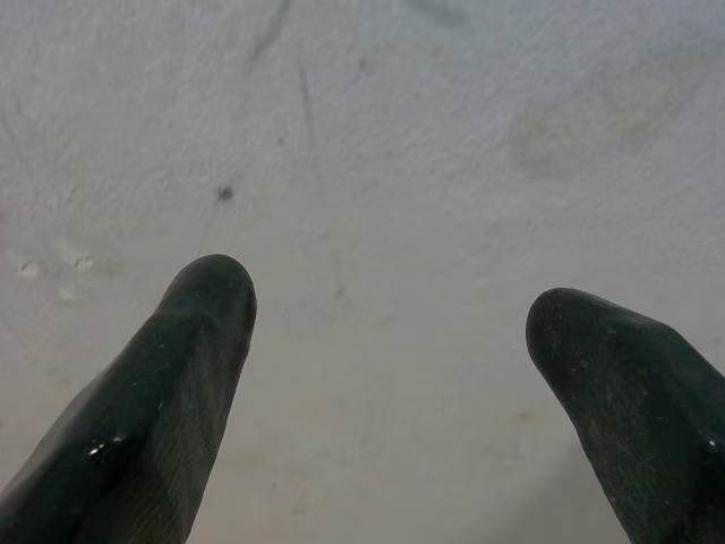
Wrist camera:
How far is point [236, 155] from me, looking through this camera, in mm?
214 mm

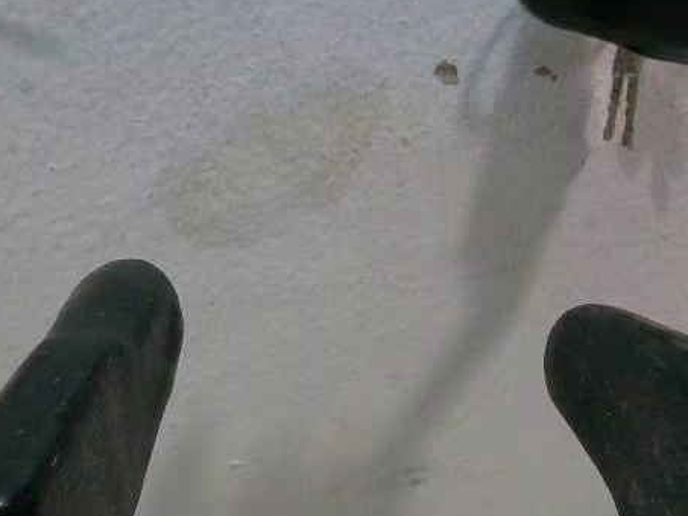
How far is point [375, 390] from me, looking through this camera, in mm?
251 mm

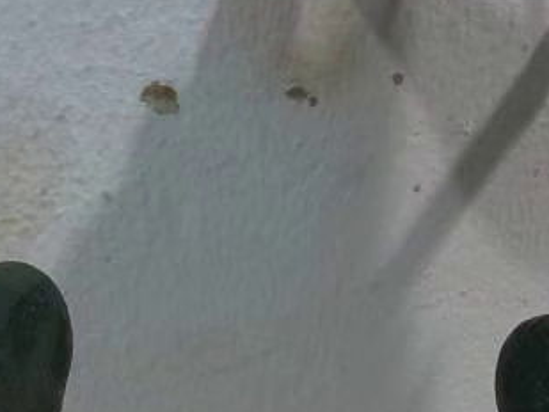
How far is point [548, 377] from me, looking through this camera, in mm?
95 mm

